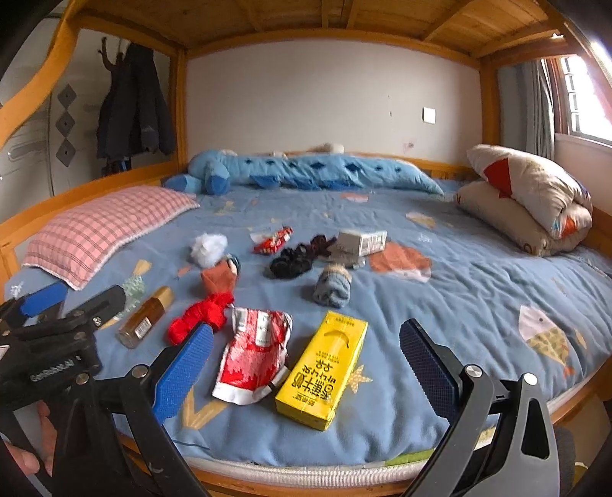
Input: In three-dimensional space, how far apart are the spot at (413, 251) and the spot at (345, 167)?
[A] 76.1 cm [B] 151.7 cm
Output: [A] 76.1 cm
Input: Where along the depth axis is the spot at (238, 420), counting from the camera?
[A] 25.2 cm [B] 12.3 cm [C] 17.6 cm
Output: [C] 17.6 cm
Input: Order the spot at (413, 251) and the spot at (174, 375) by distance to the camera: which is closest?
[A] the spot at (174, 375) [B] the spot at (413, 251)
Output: [A] the spot at (174, 375)
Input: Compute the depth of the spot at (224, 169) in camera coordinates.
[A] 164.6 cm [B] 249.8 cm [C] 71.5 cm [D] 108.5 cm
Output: [D] 108.5 cm
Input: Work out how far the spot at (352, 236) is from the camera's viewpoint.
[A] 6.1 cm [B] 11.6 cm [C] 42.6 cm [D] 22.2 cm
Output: [C] 42.6 cm
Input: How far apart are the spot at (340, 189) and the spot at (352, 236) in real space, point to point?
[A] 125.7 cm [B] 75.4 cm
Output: [B] 75.4 cm
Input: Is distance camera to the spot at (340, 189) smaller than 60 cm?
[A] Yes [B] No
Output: [B] No
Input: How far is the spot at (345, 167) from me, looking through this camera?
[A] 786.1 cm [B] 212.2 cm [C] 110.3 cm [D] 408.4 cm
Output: [C] 110.3 cm
